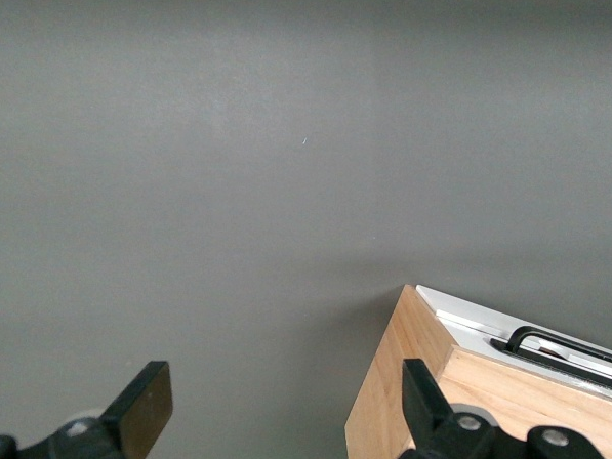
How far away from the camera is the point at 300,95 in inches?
21.48

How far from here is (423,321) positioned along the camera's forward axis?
0.477 m

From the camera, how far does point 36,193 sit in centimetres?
57.4

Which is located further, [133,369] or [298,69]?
[133,369]

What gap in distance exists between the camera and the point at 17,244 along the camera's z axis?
0.588m

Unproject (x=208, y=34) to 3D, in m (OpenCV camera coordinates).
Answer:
(-0.130, -0.261, 0.534)

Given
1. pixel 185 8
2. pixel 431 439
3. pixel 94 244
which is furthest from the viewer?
pixel 94 244

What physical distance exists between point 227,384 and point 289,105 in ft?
1.427

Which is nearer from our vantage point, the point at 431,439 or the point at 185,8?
the point at 431,439

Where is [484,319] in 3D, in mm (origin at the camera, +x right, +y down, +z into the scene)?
(230, 116, 504)

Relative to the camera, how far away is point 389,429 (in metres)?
0.460

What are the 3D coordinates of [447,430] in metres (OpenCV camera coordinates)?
(0.037, 0.053, 0.102)

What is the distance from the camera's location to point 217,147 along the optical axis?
559 millimetres

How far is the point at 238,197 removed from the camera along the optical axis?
571mm

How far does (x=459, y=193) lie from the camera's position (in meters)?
0.565

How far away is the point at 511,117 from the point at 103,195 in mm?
586

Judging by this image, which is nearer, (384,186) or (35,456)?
(35,456)

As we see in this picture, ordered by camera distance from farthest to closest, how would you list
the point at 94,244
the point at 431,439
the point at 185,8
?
the point at 94,244
the point at 185,8
the point at 431,439

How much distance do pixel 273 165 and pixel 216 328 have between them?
0.262m

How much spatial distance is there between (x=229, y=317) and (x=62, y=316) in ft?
0.842

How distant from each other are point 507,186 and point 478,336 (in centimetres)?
23.2

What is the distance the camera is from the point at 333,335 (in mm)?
606

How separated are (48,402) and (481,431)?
73.9cm
